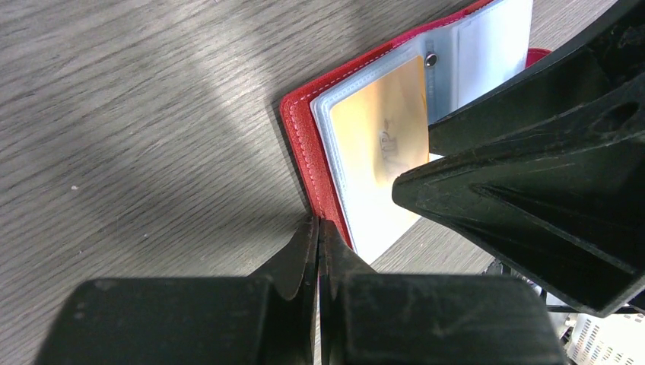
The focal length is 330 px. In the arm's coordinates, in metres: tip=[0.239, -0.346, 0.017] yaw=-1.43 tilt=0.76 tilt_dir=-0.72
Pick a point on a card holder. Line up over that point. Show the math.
Card holder: at (475, 42)
Where the gripper would land: (311, 220)
Gap right in the picture ~ 0.086 m
Gap up in the picture ~ 0.076 m
Picture right, in the arm's axes = (cos(yaw), sin(yaw)) = (cos(-1.43), sin(-1.43)) = (0.140, -0.990)
Picture up, in the arm's axes = (-sin(yaw), cos(yaw)) = (0.990, 0.140)
Move = gap right * picture right + gap up * picture up = 0.086 * (0.140, -0.990) + 0.076 * (0.990, 0.140) = (0.087, -0.074) m
Target = tip + move = (0.239, -0.346) + (0.087, -0.074) = (0.326, -0.420) m
Length of the move = sqrt(0.087**2 + (-0.074)**2) = 0.114 m
Lined up already (within 0.02 m)? 0.114 >= 0.02, so no
